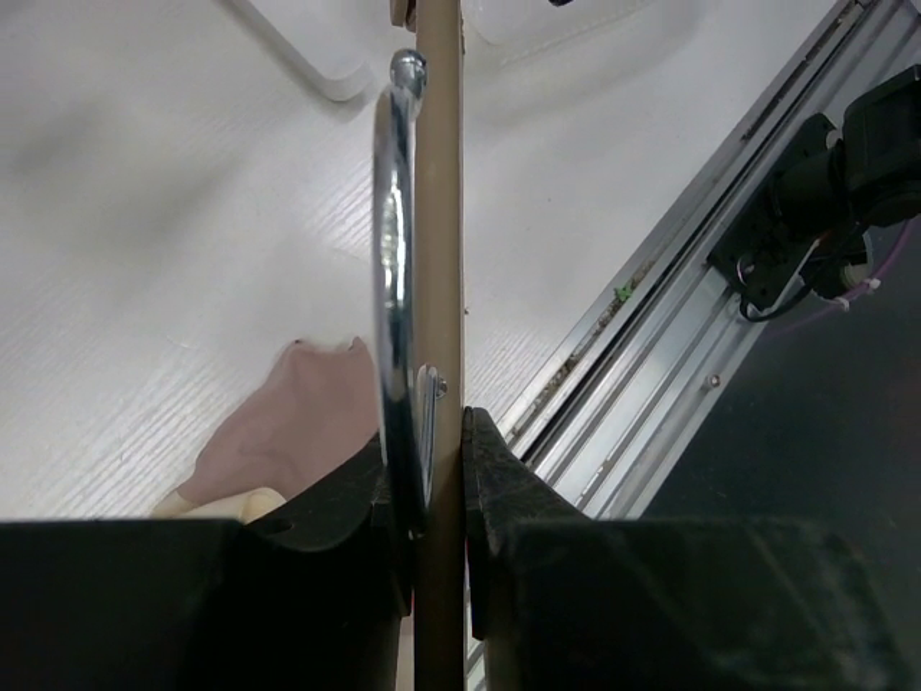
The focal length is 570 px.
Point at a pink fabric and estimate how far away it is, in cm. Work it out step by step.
Pixel: (308, 418)
Endpoints: (243, 492), (366, 349)
Size in pixels = sqrt((366 - 243)^2 + (492 - 349)^2) = 189 px
Actual size ≈ 11.3 cm
Depth = focal length * actual size / size in pixels = 570 * 11.3 / 189 = 34.1 cm
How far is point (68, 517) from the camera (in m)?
0.308
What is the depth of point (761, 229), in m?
0.476
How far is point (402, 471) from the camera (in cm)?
8.6
